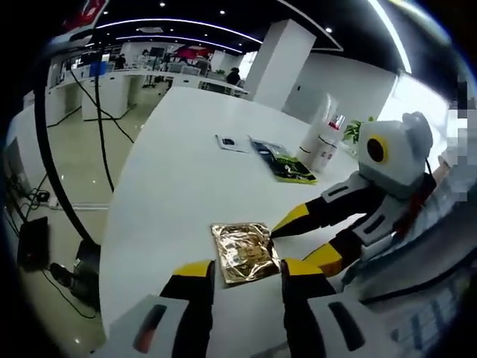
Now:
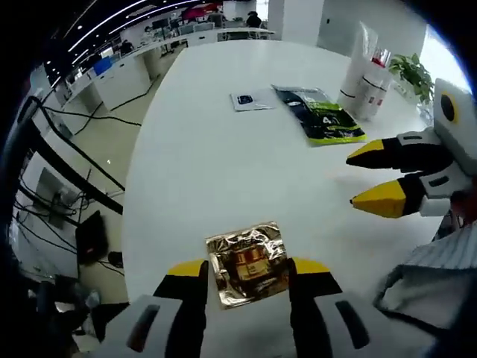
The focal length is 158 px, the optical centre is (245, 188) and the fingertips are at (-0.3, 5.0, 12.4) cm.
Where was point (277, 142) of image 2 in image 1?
[253, 178]
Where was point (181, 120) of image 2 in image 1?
[172, 144]
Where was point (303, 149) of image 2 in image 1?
[271, 183]
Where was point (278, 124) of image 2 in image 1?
[252, 164]
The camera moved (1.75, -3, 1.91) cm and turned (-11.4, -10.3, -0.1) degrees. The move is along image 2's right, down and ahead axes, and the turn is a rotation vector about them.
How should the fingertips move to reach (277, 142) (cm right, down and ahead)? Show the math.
Match in image 1: (253, 178)
Lens distortion: small
Without the rotation = (253, 178) rotated by (11.4, 10.3, 0.1) degrees = (283, 145)
Parallax in x = 283 - 277 = 6 px, too small to triangulate
Estimated depth ≈ 23.4 cm
Right of the camera ≈ 5.0 cm
Down from the camera ≈ -7.1 cm
Offset = (right, down, depth) - fingertips = (5.0, -7.1, 23.4) - (-0.3, 5.0, 12.4) = (5.3, -12.1, 11.0) cm
Would the fingertips close on that exact spot? no
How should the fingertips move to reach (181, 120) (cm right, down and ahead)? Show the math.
Match in image 1: (172, 144)
Lens distortion: too large to triangulate
Estimated depth ≈ 24.5 cm
Right of the camera ≈ -11.3 cm
Down from the camera ≈ -12.1 cm
Offset = (right, down, depth) - fingertips = (-11.3, -12.1, 24.5) - (-0.3, 5.0, 12.4) = (-11.0, -17.1, 12.1) cm
Would the fingertips close on that exact spot? no
